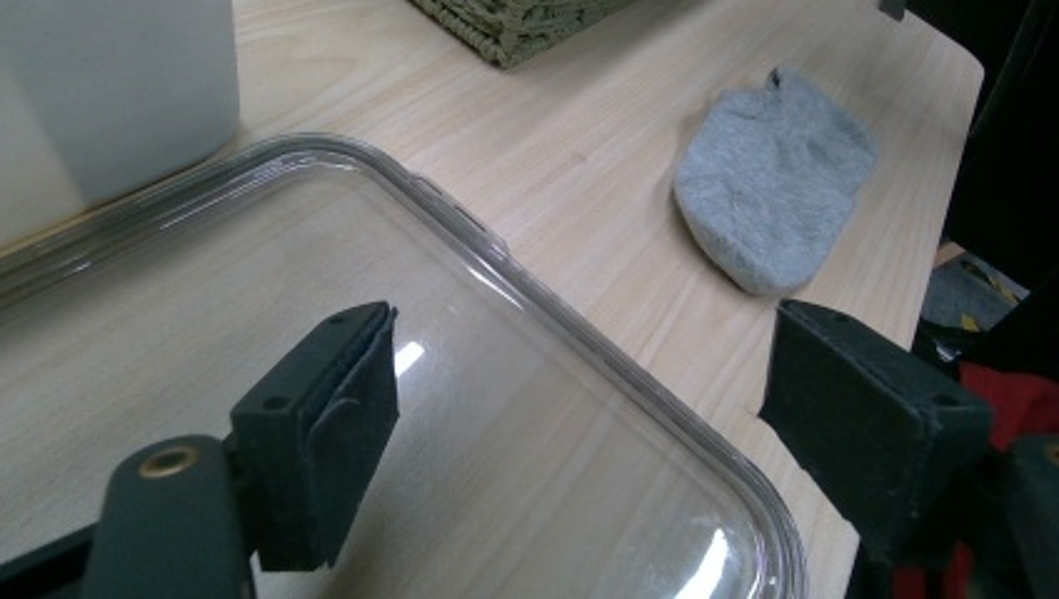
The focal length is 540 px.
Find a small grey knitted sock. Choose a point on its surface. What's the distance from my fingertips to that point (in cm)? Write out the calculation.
Where the fingertips would meet: pixel (576, 335), depth ≈ 11.4 cm
Small grey knitted sock: pixel (773, 170), depth ≈ 24.2 cm
Ahead = object depth − fingertip depth = 24.2 − 11.4 = 12.8 cm
Right of the fingertips ≈ 9.9 cm
Down from the fingertips ≈ -6.5 cm
Total distance = √(ahead² + right² + down²) = √(12.8² + 9.9² + (-6.5)²) = 17.4 cm
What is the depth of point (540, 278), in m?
0.18
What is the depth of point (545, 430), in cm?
15.0
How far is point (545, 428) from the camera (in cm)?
15.0
